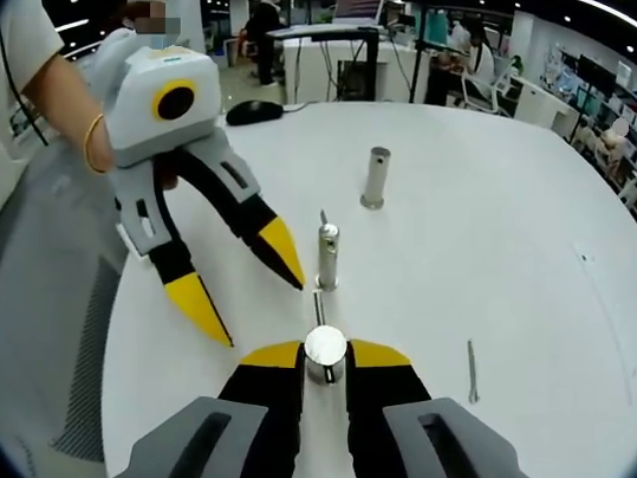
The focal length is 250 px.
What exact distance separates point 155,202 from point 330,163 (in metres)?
0.239

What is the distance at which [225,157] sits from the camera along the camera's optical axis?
0.159 meters

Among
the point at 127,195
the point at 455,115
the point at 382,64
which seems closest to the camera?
the point at 127,195

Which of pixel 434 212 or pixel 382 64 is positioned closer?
pixel 434 212

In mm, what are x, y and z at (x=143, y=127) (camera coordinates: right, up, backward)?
(-94, 59, -101)

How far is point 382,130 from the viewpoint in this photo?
390 mm

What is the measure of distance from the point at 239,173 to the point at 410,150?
0.930 feet

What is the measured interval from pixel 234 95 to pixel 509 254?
3.439m

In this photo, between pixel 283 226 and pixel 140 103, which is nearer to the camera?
pixel 140 103

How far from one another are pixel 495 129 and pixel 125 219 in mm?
685

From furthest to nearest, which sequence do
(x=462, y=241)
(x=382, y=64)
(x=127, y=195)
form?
(x=382, y=64) > (x=462, y=241) > (x=127, y=195)

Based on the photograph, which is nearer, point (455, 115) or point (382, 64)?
point (455, 115)

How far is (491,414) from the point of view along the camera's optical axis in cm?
12.0

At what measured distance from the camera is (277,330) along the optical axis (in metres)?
0.177

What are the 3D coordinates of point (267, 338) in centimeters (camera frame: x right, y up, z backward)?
(-3.7, -7.4, -17.2)

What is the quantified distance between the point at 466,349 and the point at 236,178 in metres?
0.215

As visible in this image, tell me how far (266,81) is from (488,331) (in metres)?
3.739

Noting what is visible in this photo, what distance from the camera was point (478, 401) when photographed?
0.129 meters

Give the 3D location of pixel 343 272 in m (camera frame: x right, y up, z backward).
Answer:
(0.021, -0.029, -0.211)

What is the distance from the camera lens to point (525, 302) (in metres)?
0.179

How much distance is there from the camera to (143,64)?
79 mm

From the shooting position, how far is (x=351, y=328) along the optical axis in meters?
0.178

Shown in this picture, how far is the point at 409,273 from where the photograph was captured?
0.684 ft
